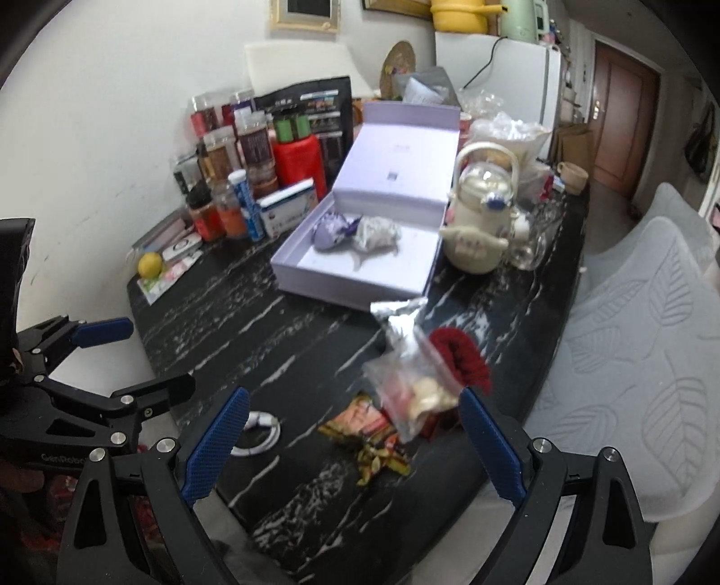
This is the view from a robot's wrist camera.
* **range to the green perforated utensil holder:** not in view
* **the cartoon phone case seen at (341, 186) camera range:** cartoon phone case not found
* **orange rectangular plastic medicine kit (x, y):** not visible
